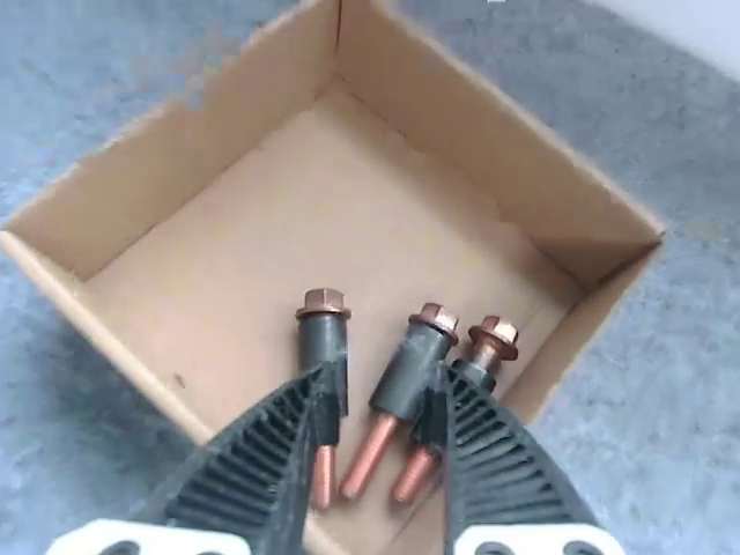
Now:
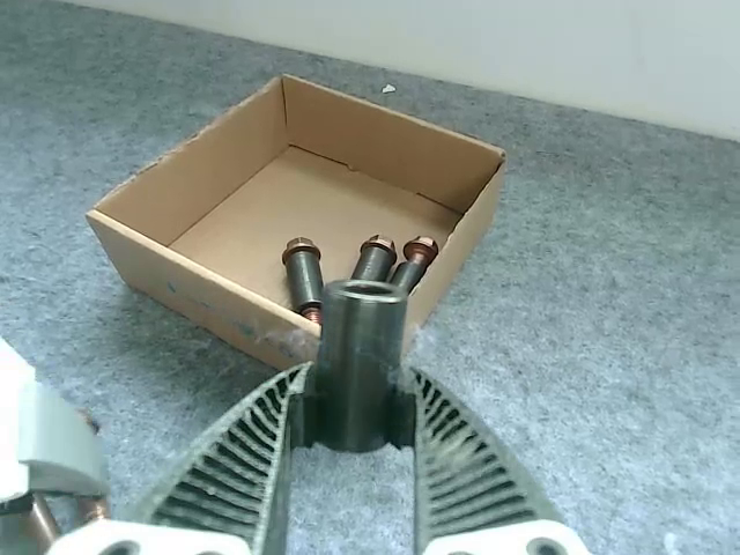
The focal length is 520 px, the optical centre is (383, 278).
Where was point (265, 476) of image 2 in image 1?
on the gripper
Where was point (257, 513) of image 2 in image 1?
on the gripper
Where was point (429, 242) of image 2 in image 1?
[510, 336]
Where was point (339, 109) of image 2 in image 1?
[422, 67]
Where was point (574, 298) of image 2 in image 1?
[682, 442]
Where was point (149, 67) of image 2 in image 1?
out of view
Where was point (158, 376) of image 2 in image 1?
[101, 463]
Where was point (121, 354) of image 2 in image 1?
[53, 418]
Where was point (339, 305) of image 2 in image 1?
moved
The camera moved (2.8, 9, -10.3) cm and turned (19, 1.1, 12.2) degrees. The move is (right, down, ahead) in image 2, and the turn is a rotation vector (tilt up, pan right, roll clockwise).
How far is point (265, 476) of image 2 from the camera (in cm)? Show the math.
Same point in image 1: it moves with the camera, so can't triangulate
Depth ≈ 8.8 cm
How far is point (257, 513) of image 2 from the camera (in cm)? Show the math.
Same point in image 1: it moves with the camera, so can't triangulate
Depth ≈ 8.1 cm
